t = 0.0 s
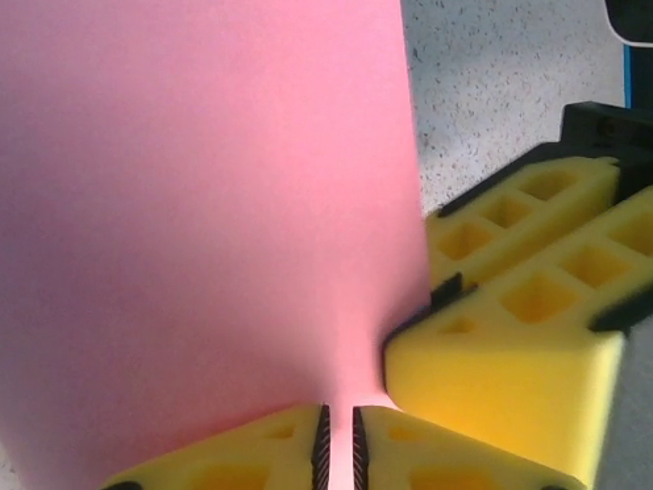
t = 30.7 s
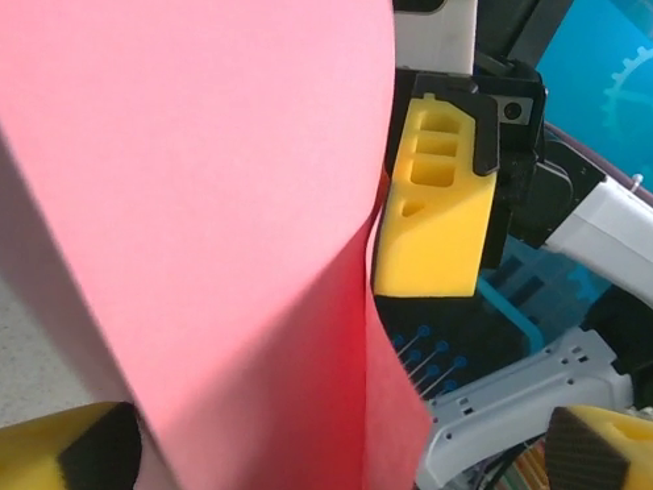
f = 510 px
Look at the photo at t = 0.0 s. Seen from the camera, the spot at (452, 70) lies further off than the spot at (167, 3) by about 6.8 in.
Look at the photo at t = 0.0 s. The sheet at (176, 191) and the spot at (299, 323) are 1.2 in apart.
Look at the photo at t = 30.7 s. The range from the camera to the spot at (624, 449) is 2.7 in.
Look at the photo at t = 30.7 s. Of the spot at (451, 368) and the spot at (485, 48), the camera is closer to the spot at (485, 48).
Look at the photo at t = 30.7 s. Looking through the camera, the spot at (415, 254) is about 4.6 in away.
